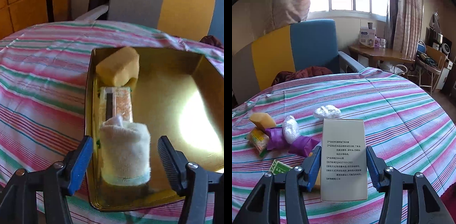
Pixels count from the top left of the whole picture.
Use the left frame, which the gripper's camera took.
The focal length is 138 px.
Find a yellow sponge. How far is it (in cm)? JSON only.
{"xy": [118, 64], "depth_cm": 23.8}
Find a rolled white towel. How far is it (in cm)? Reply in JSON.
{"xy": [124, 153], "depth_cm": 12.8}
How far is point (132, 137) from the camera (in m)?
0.13
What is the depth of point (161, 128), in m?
0.22
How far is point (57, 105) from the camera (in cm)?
22.6
